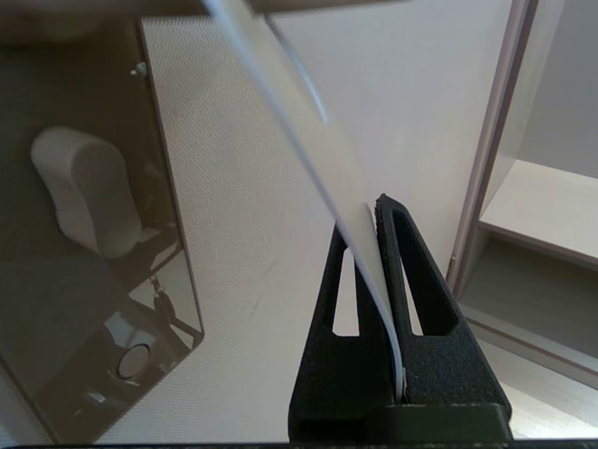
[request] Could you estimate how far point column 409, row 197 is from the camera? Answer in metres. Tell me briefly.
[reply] The camera sees point column 409, row 197 at a depth of 0.525 metres.
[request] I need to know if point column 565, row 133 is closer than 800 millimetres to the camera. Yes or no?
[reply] No
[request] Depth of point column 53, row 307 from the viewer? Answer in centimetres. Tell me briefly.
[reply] Point column 53, row 307 sits 15.4 centimetres from the camera.
